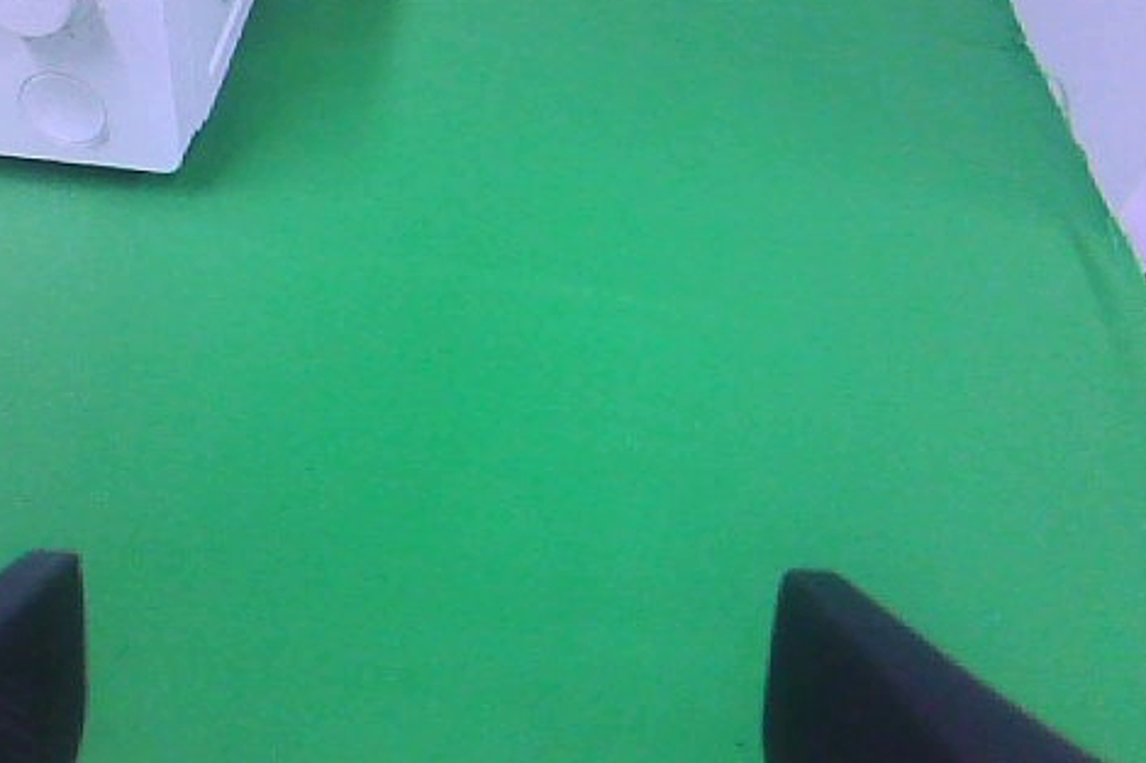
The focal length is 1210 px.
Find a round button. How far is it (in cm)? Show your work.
Pixel: (59, 103)
Edges: (23, 108), (106, 108)
Apparent size = 106 - 23 = 83 px
Actual size ≈ 3.5 cm
Distance from the camera = focal length · actual size / apparent size = 1210 · 3.5 / 83 = 51.0 cm
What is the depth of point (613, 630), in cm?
40.2
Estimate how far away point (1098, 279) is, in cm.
53.7
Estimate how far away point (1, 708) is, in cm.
9.0
